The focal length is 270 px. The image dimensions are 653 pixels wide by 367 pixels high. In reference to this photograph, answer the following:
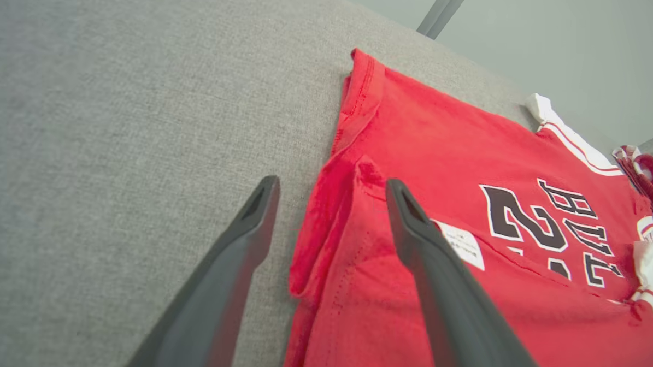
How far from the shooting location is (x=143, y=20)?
0.168 m

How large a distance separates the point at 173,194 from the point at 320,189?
0.072 metres

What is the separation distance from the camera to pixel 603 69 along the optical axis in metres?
0.703

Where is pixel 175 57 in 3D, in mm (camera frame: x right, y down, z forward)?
(-96, -81, 162)

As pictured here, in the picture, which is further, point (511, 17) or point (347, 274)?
point (511, 17)

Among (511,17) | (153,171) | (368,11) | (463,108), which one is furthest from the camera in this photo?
(511,17)

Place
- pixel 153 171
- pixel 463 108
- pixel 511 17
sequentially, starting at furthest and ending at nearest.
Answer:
pixel 511 17 → pixel 463 108 → pixel 153 171

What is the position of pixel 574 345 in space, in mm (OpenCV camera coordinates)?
(156, 103, 166)

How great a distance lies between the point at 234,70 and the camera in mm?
174

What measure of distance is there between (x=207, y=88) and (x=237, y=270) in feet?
0.428

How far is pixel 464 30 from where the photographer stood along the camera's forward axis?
0.650m

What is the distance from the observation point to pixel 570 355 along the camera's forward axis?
0.162 m

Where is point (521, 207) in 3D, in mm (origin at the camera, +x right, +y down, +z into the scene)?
(153, 19, 211)

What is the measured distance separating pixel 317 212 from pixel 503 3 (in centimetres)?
75.3

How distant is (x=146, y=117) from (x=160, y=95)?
0.67 inches

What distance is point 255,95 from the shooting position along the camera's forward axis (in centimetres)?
17.0

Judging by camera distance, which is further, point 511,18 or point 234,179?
point 511,18

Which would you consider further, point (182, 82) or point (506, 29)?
point (506, 29)

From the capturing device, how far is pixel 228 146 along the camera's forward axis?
0.147 meters

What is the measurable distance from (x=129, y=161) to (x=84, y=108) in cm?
3.9

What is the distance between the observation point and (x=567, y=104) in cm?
80.7

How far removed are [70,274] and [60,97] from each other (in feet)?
0.297

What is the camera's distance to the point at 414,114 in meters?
0.214
